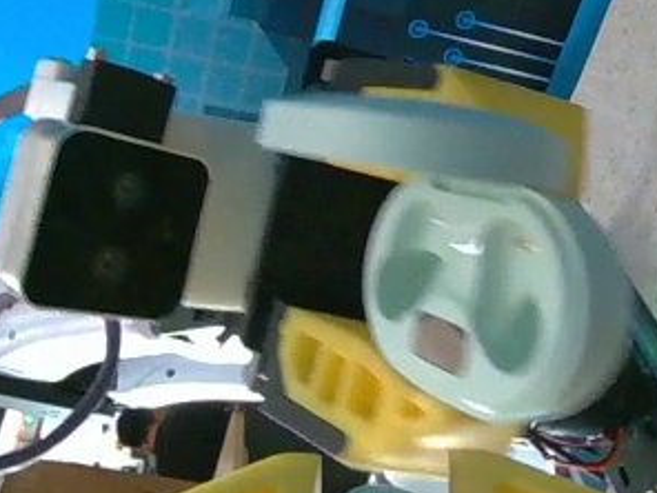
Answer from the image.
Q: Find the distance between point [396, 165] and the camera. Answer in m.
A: 0.12
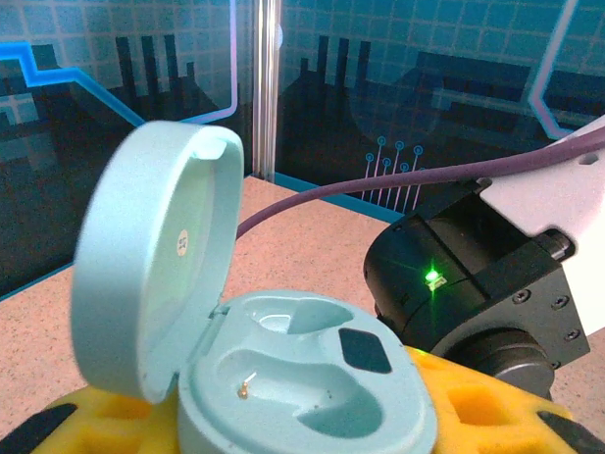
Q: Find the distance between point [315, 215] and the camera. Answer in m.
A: 0.74
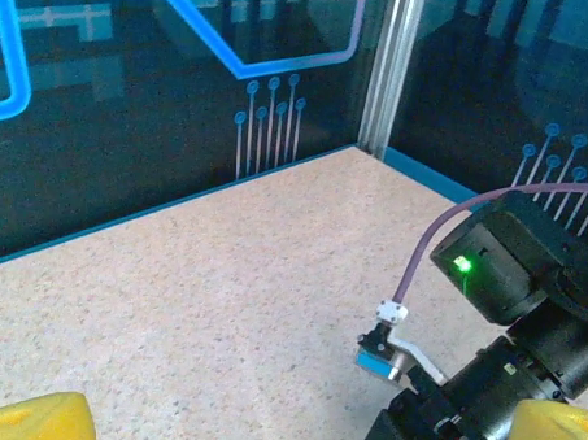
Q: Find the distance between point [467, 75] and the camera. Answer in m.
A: 0.74
